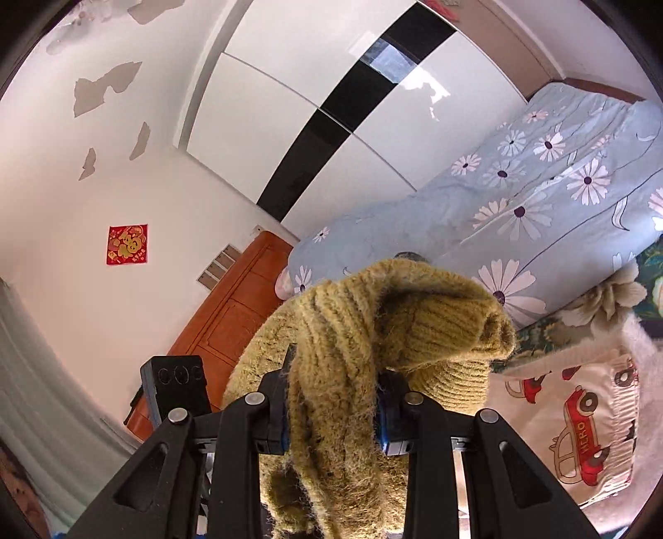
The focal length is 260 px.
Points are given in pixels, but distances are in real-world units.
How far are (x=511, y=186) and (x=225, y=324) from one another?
63.39 inches

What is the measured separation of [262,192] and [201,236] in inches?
26.17

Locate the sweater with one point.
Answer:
[373,331]

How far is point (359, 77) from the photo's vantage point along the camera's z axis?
1174 millimetres

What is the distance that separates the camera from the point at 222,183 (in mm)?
2138

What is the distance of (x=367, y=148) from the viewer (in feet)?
4.996

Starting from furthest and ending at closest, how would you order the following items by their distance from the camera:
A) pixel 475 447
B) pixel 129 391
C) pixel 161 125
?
pixel 161 125
pixel 129 391
pixel 475 447

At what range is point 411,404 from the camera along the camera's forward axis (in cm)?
7.2

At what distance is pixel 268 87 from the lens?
1.358m

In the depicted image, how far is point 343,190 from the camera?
1.830m

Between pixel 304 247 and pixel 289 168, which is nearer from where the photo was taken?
pixel 304 247

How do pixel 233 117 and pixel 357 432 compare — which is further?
pixel 233 117

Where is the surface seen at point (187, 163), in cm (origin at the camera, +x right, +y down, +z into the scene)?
(-138.0, -116.4, 196.4)

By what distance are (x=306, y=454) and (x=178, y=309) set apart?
1750 mm

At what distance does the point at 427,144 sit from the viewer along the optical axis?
1.342m

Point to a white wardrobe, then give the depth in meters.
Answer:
[332, 124], 1.472 meters

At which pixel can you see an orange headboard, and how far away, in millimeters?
(228, 323), 1498 millimeters

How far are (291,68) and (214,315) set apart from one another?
1.715 meters

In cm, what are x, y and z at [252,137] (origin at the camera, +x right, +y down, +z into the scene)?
(-61.5, -116.8, 170.1)

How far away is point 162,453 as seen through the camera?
1.89 inches
